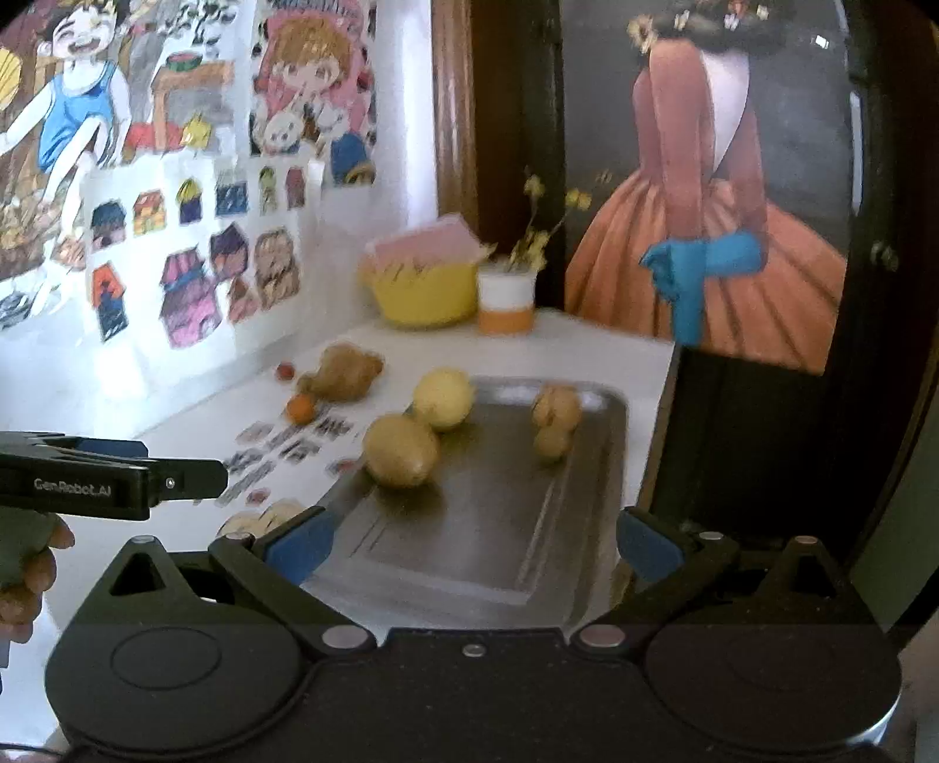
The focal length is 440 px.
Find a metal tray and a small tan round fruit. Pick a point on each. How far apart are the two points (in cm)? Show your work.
Metal tray: pixel (497, 544), depth: about 27.1 cm
Small tan round fruit: pixel (399, 446), depth: about 30.6 cm
Offset across the image: about 9.0 cm
Depth offset = 30.6 - 27.1 = 3.5 cm
Total distance = sqrt(offset across the image^2 + depth offset^2) = sqrt(9.0^2 + 3.5^2) = 9.7 cm
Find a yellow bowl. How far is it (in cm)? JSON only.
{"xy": [428, 297], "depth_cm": 60.8}
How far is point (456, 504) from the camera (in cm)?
31.0
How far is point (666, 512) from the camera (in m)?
1.01
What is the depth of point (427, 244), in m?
0.64
